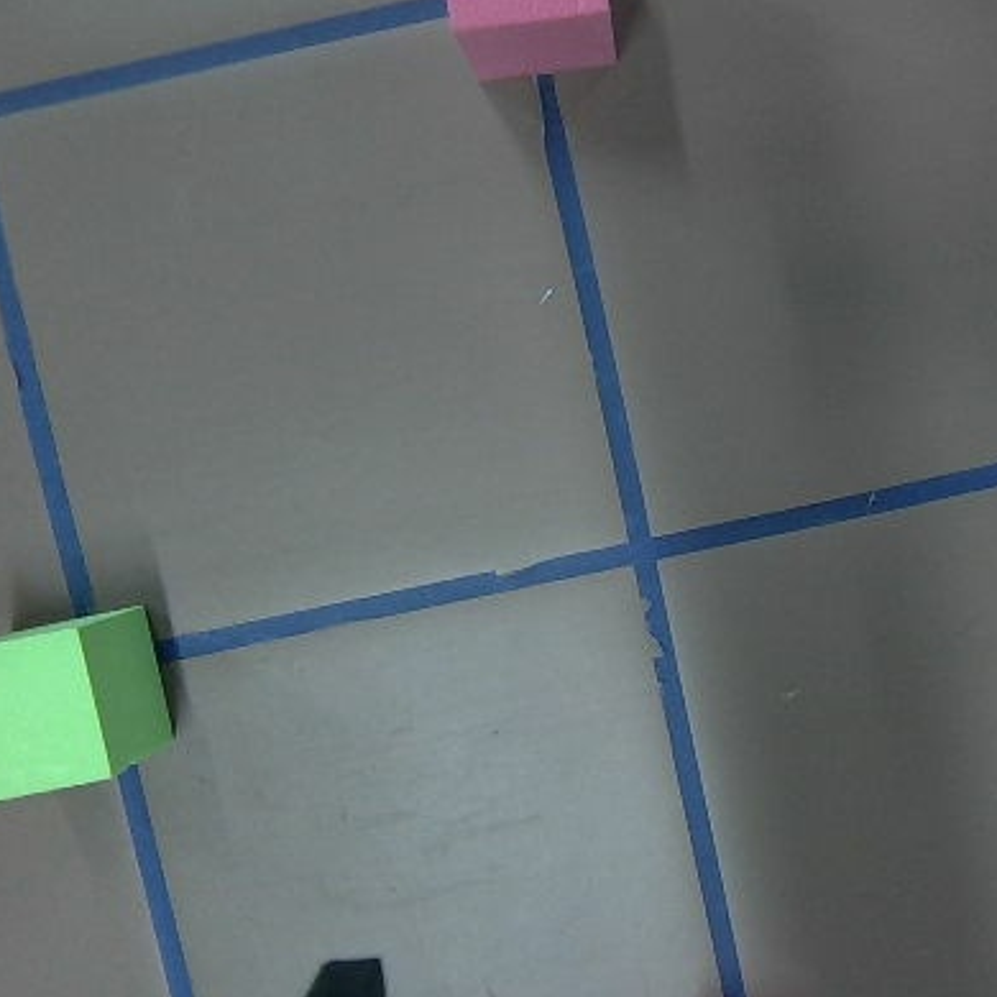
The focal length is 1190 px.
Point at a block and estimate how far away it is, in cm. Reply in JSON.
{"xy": [47, 709], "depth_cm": 45.2}
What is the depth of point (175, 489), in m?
0.51
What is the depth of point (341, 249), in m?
0.50
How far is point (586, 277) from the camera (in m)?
0.50
